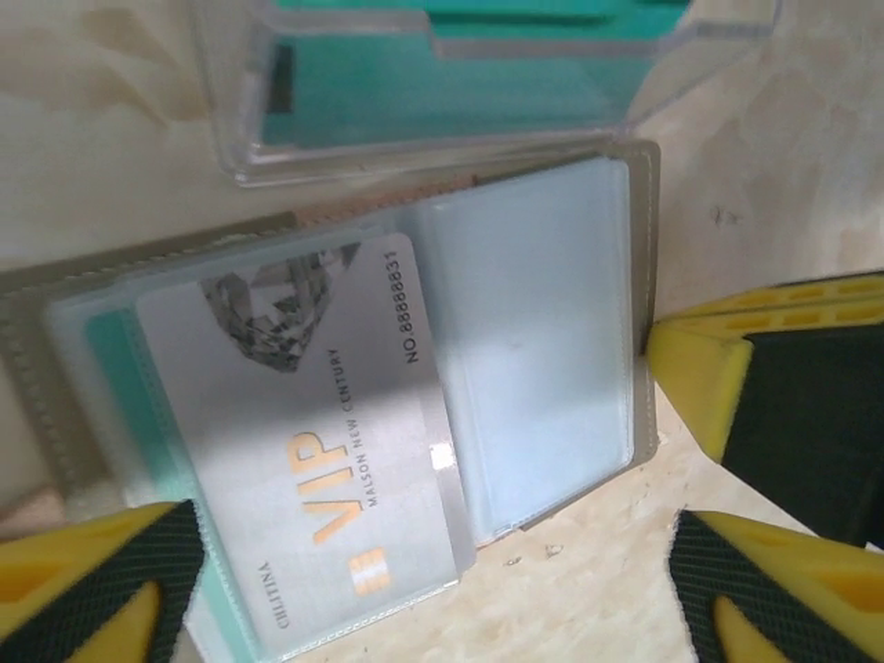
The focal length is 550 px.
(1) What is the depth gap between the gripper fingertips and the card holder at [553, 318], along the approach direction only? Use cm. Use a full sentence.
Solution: The remaining forward travel before the fingers are even with the card holder at [553, 318] is 6.3 centimetres.
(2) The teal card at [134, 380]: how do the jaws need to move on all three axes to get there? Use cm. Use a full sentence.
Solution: To bring the fingertips to the teal card at [134, 380], the gripper must move 5.7 centimetres left, 2.0 centimetres up and 1.8 centimetres forward.
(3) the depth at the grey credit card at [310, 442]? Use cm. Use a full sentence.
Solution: In this image, the depth of the grey credit card at [310, 442] is roughly 11.8 centimetres.
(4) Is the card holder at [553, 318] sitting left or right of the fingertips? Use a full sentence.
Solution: In the photo, the card holder at [553, 318] is found to the right of the gripper.
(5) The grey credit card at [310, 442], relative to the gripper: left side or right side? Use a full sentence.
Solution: Relative to my fingers, the grey credit card at [310, 442] is on my left.
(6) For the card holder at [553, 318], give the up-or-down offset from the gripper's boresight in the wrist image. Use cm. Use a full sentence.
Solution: In tool coordinates, the vertical delta from the gripper's pointing axis to the card holder at [553, 318] is 1.3 centimetres up.
